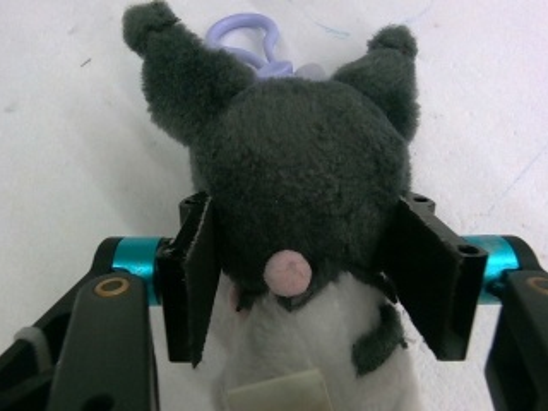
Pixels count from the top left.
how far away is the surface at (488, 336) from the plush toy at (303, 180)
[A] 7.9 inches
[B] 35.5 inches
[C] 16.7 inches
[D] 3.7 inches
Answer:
D
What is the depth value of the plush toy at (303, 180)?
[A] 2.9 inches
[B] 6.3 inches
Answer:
A
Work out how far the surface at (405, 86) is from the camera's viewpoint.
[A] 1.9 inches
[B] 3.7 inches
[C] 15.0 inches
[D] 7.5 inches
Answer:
B
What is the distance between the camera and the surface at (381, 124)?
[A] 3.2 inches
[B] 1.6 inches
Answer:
A
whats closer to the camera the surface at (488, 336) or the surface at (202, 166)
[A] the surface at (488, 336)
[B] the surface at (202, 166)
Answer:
B
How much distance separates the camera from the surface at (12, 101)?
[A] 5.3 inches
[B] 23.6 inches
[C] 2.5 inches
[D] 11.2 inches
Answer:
A
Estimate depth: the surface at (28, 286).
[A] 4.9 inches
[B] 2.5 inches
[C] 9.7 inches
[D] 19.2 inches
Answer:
A
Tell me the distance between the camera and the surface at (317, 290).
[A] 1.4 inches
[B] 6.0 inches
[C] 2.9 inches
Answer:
C
